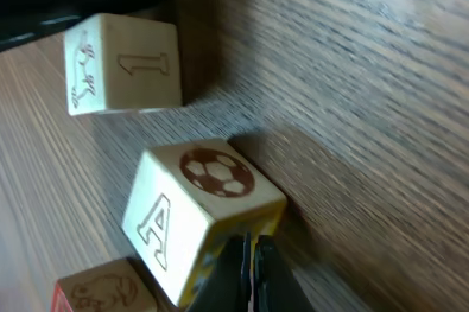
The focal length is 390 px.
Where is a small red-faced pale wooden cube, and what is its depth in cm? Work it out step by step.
Pixel: (103, 297)
Edge pixels: (55, 292), (149, 292)
Size in the image = 149 - 55 = 94 px
Physical size ≈ 3.6 cm
Distance from the camera = focal length · physical size / size in the image = 390 · 3.6 / 94 = 14.9 cm
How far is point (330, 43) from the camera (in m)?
0.096
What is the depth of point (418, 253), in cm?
8.4
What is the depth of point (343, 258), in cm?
9.7
